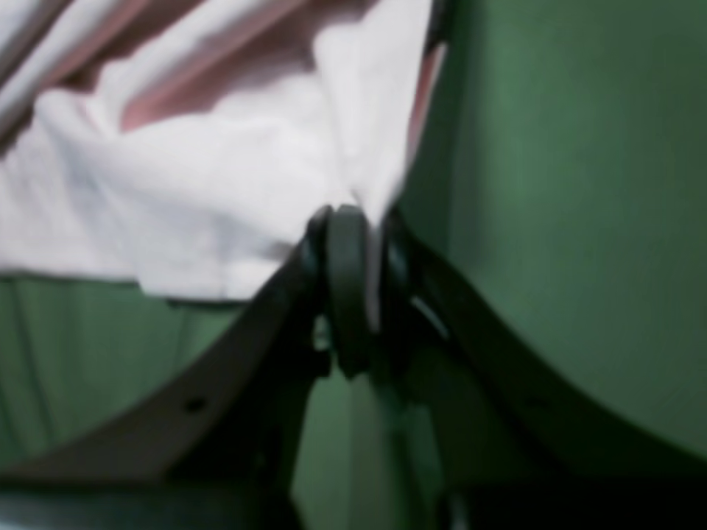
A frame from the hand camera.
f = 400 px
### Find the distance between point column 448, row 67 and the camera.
~110 millimetres

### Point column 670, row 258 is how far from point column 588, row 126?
~37 millimetres

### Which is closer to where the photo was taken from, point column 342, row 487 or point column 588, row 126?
point column 588, row 126

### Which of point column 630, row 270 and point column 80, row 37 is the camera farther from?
point column 80, row 37

